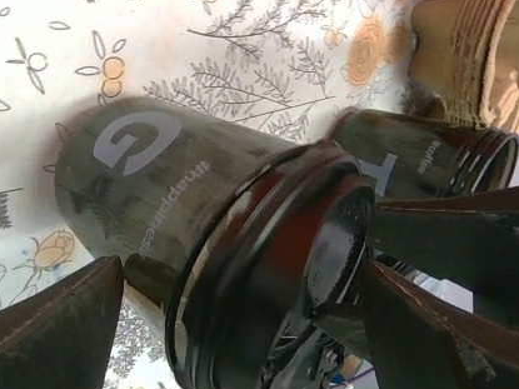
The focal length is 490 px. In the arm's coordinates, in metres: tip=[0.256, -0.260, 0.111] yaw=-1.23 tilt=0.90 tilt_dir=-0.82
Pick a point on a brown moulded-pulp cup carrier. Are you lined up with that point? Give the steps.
Brown moulded-pulp cup carrier: at (480, 19)
Spot straight below the gripper: (71, 174)
Gap right in the picture ≈ 0.256 m
Gap up in the picture ≈ 0.032 m
Picture right, in the arm's axes = (cos(yaw), sin(yaw)) = (cos(-1.23), sin(-1.23)) = (0.334, -0.942)
Picture up, in the arm's axes = (-sin(yaw), cos(yaw)) = (0.942, 0.334)
Move = gap right * picture right + gap up * picture up = 0.256 * (0.334, -0.942) + 0.032 * (0.942, 0.334) = (0.116, -0.230) m
Goal = tip + move = (0.256, -0.260) + (0.116, -0.230) = (0.372, -0.490) m
Length of the move = sqrt(0.116^2 + (-0.230)^2) = 0.258 m
Lined up (within 0.02 m)? 0.258 >= 0.02, so no
